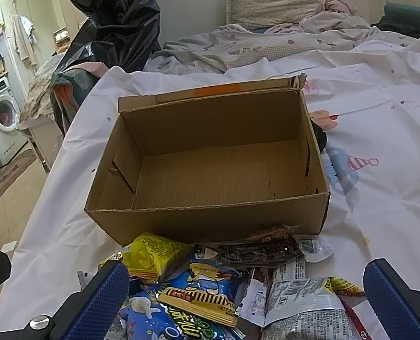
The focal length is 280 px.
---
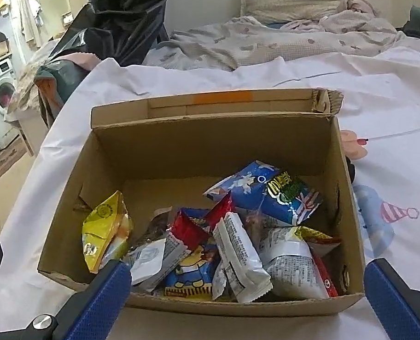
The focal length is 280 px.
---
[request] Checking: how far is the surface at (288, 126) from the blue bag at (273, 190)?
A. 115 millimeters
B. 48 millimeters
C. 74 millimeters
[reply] C.
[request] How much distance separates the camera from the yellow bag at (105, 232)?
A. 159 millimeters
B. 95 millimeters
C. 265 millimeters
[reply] C.
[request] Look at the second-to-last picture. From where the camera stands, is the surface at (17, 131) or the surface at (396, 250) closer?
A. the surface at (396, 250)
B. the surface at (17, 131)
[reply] A.
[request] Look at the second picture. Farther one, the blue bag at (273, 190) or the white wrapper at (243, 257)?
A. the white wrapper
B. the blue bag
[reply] B.
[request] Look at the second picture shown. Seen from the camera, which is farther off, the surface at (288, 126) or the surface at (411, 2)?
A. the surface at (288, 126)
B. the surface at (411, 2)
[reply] B.
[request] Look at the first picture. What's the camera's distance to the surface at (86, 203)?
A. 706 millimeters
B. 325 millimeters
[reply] B.
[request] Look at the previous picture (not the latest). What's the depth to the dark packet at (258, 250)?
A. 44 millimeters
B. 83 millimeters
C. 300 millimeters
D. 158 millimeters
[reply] C.
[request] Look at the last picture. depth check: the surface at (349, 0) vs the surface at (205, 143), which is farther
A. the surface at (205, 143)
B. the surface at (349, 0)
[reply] B.
